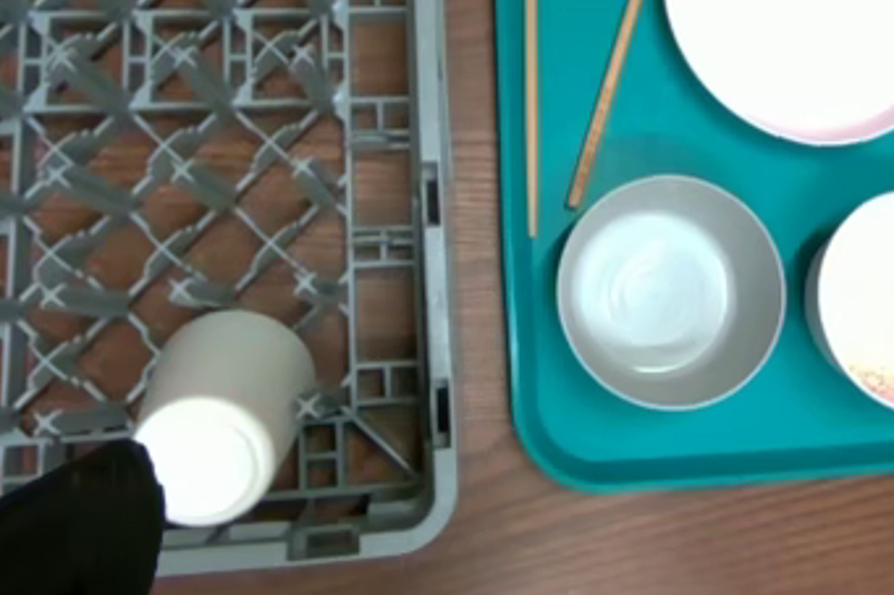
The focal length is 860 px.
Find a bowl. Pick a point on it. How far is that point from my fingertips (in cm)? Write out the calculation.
Where the fingertips would meet: at (562, 490), depth ≈ 9.5 cm
Bowl: at (669, 273), depth ≈ 48.0 cm
Ahead = object depth − fingertip depth = 48.0 − 9.5 = 38.5 cm
Right of the fingertips ≈ 5.6 cm
Down from the fingertips ≈ 1.4 cm
Straight-line distance = √(ahead² + right² + down²) = √(38.5² + 5.6² + 1.4²) = 38.9 cm
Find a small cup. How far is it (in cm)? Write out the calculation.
Pixel: (234, 370)
Edges: (179, 523), (258, 315)
Span in pixels = √((258 − 179)² + (523 − 315)²) = 222 px
Real span ≈ 9.8 cm
Depth = focal length × real span ÷ span in pixels = 860 × 9.8 ÷ 222 = 38.0 cm
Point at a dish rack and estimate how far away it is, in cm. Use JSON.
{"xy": [87, 93], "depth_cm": 40.1}
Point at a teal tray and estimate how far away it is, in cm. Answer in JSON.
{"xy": [798, 425], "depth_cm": 48.2}
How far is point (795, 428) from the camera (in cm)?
48.1
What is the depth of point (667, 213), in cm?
47.8
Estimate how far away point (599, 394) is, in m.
0.468
